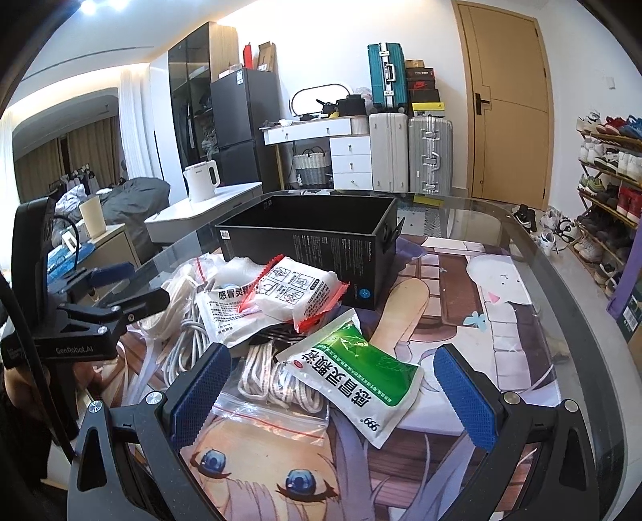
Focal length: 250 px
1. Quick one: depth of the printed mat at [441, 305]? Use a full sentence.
The depth at the printed mat at [441, 305] is 221 millimetres.
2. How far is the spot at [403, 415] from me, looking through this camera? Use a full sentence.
The range from the camera to the spot at [403, 415] is 135 millimetres.
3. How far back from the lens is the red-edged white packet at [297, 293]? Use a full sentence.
The red-edged white packet at [297, 293] has a depth from the camera of 172 millimetres.
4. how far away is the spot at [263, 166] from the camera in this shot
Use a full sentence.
In this image, the depth of the spot at [263, 166] is roughly 2173 millimetres.
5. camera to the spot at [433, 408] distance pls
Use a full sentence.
From the viewpoint of this photo, the spot at [433, 408] is 136 millimetres away.
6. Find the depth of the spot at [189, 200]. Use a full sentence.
The z-distance from the camera to the spot at [189, 200] is 1337 millimetres.
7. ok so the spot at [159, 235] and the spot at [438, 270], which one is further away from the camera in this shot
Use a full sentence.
Of the two, the spot at [159, 235] and the spot at [438, 270], the farther is the spot at [159, 235].
